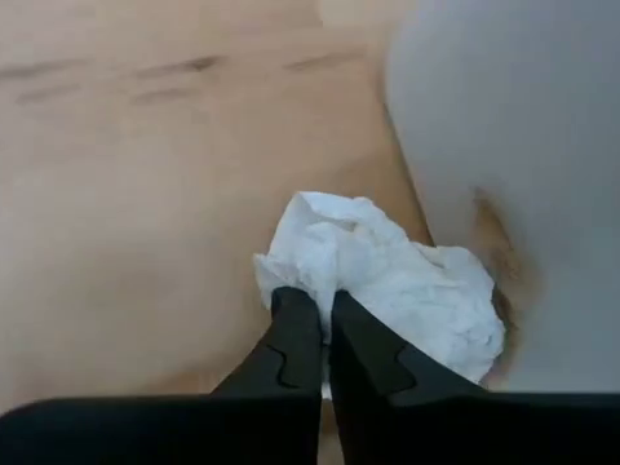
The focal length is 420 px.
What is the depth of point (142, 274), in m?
0.108
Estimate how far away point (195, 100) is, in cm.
11.6
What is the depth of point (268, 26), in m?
0.127
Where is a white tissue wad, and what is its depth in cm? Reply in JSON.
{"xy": [320, 252], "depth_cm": 11.0}
